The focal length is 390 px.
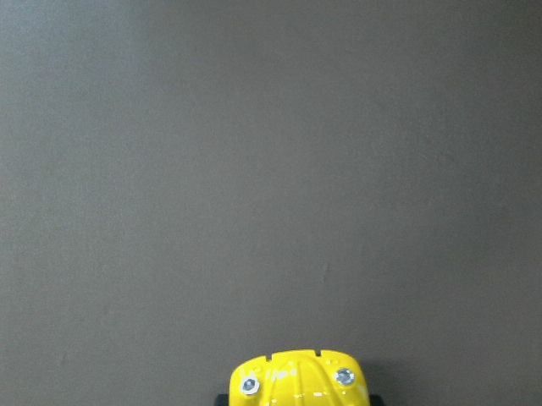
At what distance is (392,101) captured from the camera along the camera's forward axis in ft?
0.672

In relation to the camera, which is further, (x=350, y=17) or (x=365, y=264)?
(x=350, y=17)

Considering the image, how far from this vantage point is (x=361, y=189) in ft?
0.638

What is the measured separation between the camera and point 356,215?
0.192m

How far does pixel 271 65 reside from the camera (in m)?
0.210

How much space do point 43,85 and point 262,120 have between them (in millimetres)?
119

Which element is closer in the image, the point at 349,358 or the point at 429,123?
the point at 349,358

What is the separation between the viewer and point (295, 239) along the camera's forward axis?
18.9cm

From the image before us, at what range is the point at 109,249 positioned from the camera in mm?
189

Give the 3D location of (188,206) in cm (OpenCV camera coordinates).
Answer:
(-4.1, 0.1, 19.3)

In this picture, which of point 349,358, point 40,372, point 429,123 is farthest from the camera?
point 429,123

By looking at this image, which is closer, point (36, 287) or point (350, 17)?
point (36, 287)

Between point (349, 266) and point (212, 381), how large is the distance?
8.1 cm

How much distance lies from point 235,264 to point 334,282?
0.047 meters

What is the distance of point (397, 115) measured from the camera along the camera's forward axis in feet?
0.667

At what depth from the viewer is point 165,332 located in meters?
0.180

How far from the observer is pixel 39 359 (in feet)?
0.583

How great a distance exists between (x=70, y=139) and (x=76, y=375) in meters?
0.114

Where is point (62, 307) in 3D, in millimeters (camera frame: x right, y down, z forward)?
(-97, 48, 183)

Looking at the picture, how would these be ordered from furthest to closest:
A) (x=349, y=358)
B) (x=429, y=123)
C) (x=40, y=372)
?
(x=429, y=123) → (x=40, y=372) → (x=349, y=358)

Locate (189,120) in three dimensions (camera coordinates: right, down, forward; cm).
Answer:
(-4.2, -4.4, 20.4)

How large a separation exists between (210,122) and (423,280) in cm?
13.0

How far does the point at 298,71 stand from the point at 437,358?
0.511 feet
